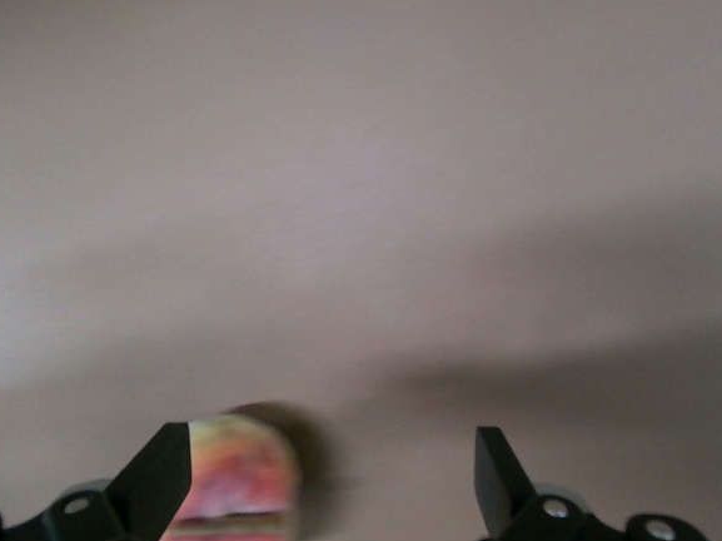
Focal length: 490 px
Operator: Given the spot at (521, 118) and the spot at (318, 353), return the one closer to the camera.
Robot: the spot at (521, 118)
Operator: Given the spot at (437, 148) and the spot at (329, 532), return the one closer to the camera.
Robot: the spot at (437, 148)
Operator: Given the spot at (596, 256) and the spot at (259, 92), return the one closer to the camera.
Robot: the spot at (596, 256)
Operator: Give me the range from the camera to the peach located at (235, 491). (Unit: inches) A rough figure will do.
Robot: approx. 9 inches
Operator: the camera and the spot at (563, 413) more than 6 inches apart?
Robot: yes
